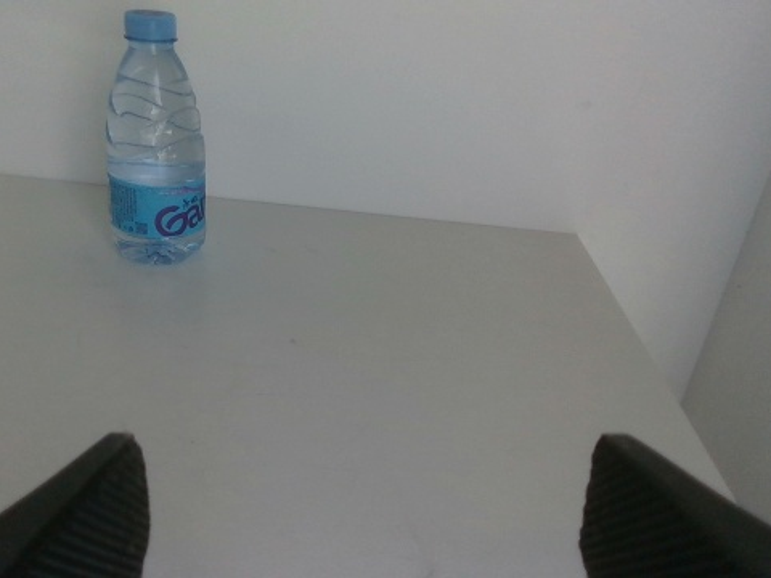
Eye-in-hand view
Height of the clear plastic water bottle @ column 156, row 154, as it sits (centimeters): 16.0
